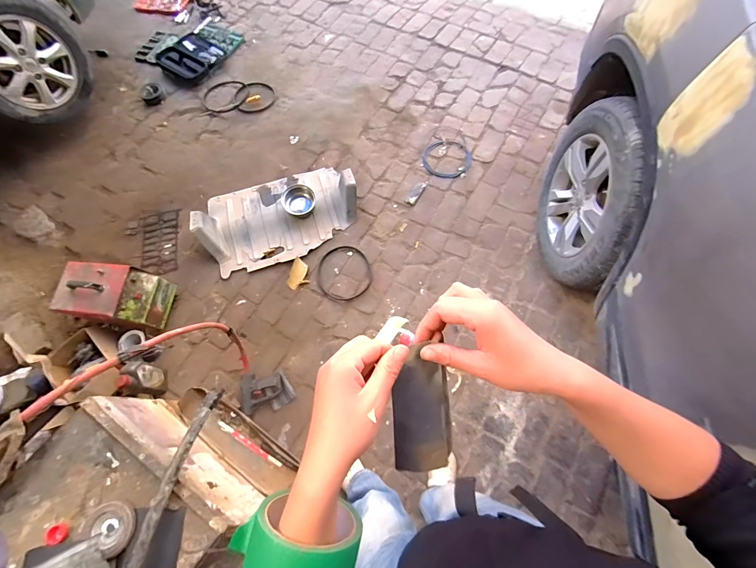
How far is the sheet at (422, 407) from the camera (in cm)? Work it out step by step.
Opposite edges: (418, 343), (424, 472)
Physical span ≈ 12.8 cm
Apparent span = √((424 − 418)² + (472 − 343)²) = 129 px
Focal length ≈ 340 px
Distance = focal length × physical span ÷ apparent span = 340 × 12.8 ÷ 129 = 33.7 cm
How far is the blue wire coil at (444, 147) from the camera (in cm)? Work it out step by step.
Opposite edges: (421, 159), (472, 159)
Physical span ≈ 27.6 cm
Apparent span = 472 − 421 = 51 px
Distance = focal length × physical span ÷ apparent span = 340 × 27.6 ÷ 51 = 184.0 cm
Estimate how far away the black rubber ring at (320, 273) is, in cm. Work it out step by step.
Opposite edges: (316, 273), (372, 273)
Physical span ≈ 26.2 cm
Apparent span = 372 − 316 = 56 px
Distance = focal length × physical span ÷ apparent span = 340 × 26.2 ÷ 56 = 159.1 cm
